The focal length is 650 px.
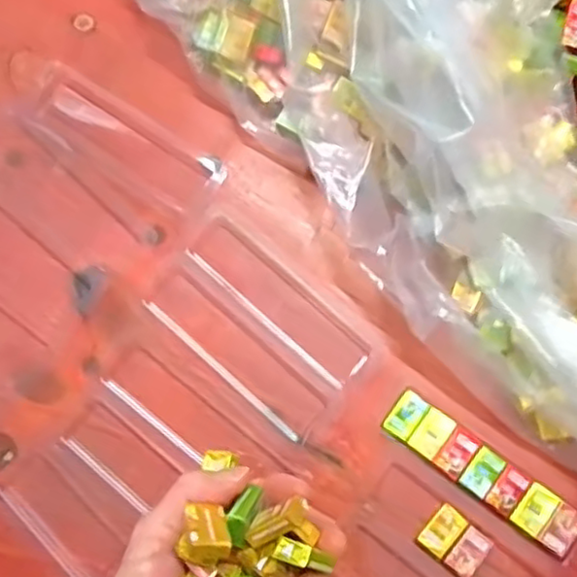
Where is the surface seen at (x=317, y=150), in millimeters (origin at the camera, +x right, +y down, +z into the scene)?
(16, -75, 362)

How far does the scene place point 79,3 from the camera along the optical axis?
1.458 feet

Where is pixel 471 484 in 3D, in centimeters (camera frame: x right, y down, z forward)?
(10.1, 10.8, 35.3)

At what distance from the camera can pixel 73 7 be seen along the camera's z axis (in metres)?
0.444

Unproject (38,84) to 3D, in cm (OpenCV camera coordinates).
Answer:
(-16.1, -13.0, 42.9)

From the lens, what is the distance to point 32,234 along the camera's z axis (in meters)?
0.404

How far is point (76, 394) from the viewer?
0.377 m

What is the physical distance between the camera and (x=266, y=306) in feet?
1.281

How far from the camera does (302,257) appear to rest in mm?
397

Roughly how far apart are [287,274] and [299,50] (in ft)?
0.414

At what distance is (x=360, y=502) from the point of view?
36.0cm

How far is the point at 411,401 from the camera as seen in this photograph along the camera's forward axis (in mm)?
364

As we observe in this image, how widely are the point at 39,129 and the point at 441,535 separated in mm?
343

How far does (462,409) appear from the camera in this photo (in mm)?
365
